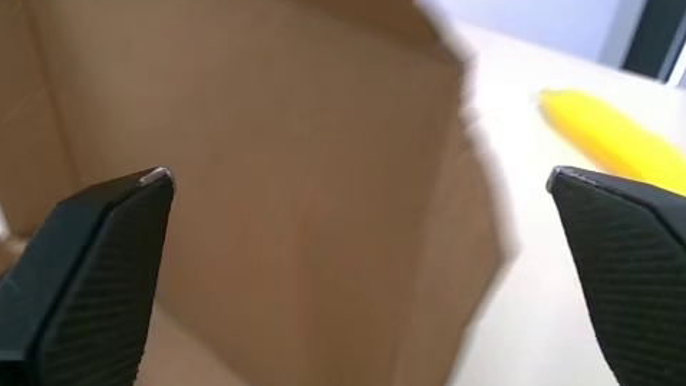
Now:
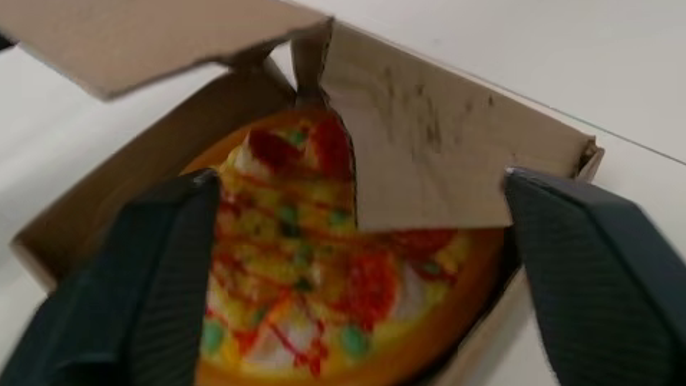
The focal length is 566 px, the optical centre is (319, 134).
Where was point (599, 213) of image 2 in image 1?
on the gripper
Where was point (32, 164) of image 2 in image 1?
out of view
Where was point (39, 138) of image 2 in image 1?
out of view
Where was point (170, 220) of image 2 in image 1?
on the gripper
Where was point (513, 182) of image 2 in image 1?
on the gripper
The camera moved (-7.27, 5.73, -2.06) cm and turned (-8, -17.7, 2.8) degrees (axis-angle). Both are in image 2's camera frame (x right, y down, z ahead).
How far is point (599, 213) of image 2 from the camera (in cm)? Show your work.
Match in image 1: it moves with the camera, so can't triangulate
Estimated depth ≈ 7.4 cm
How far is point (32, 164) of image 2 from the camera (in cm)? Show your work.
Match in image 1: out of view, so can't triangulate
Estimated depth ≈ 36.9 cm
